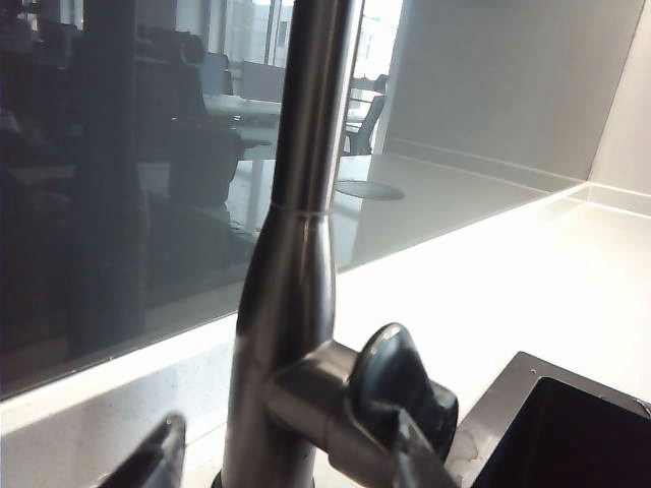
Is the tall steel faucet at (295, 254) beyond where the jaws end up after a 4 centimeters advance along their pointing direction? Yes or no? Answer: yes
